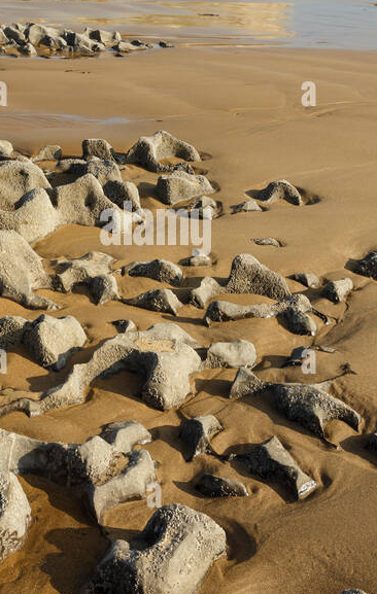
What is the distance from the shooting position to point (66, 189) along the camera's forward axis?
201 inches

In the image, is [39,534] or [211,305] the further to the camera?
[211,305]

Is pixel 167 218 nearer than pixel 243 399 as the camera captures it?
No

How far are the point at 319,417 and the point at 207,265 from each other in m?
1.60

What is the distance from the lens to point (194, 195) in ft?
18.7

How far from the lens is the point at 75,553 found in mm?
2594

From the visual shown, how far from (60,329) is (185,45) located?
897 centimetres

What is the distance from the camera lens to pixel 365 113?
8.13 meters

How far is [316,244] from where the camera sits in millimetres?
4948

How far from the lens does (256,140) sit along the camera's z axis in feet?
23.2

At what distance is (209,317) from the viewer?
13.1 ft

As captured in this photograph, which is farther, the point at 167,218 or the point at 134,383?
the point at 167,218

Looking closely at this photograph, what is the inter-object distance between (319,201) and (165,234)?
1.23 metres

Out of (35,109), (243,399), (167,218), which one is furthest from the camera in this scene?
(35,109)

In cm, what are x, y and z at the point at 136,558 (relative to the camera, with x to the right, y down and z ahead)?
(-15, 72, 239)

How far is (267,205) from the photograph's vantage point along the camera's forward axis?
5562 millimetres

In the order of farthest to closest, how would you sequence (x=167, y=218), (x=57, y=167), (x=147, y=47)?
(x=147, y=47), (x=57, y=167), (x=167, y=218)

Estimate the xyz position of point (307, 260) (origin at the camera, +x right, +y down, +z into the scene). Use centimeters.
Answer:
(65, -20, 474)

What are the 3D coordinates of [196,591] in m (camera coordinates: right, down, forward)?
(0.02, 0.83, 2.45)

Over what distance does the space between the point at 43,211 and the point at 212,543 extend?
2.77 meters

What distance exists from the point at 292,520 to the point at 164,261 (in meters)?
1.93

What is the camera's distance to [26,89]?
347 inches

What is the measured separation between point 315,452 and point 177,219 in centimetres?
239
